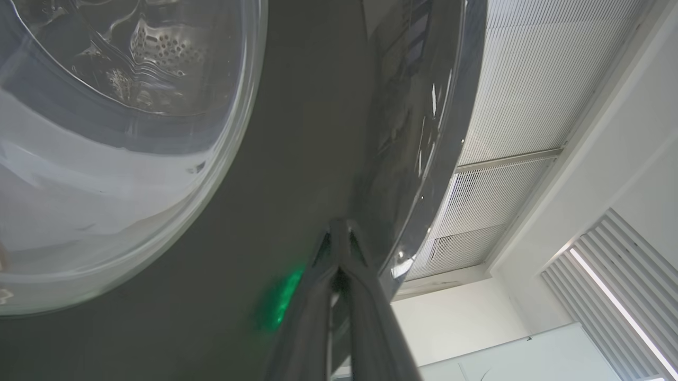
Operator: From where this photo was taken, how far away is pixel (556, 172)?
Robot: 1.77 m.
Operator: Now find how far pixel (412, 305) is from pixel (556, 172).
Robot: 1.62 m.
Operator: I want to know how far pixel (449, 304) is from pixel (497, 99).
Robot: 1.88 m.
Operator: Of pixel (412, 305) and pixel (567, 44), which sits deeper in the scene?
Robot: Pixel (412, 305).
